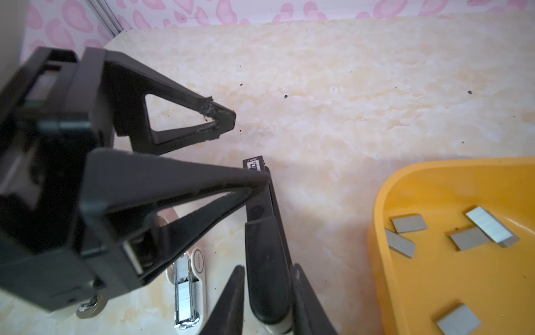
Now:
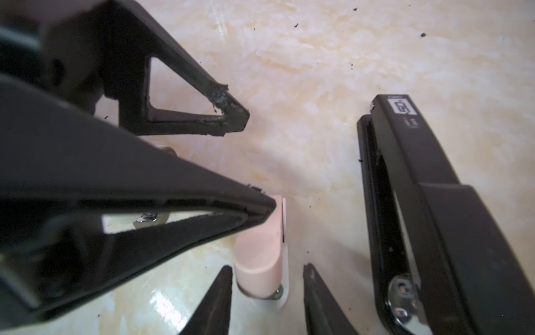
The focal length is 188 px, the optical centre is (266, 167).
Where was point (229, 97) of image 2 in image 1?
moved
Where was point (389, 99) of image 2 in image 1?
[248, 162]
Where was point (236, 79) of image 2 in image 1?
hidden
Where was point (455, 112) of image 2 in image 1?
[306, 150]
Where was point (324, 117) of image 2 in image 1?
hidden
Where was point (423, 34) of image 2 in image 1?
[286, 95]
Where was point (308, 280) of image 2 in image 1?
on the gripper
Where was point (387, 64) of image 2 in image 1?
[263, 124]
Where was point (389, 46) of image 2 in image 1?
[264, 110]
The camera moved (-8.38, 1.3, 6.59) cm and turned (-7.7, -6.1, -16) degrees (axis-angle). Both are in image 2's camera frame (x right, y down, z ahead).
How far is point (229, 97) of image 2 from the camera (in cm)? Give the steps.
In image 1: it moved, so can't triangulate
Depth ≈ 10.9 cm
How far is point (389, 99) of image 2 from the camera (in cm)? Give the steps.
In image 1: (248, 162)
Lens distortion: small
With the camera's turn undone = (248, 162) rotated by (7.7, 6.1, 16) degrees = (273, 135)
Shift in x = 273 − 389 = -116 px
Pixels from centre = 273 − 266 = 7 px
Depth = (focal length × move right − pixels from centre × move ahead) ÷ shift = (188 × (-8.38) − 7 × 6.59) ÷ (-116) = (-1575.44 − 46.13) ÷ (-116) = -1621.57 ÷ (-116) = 14.0 cm
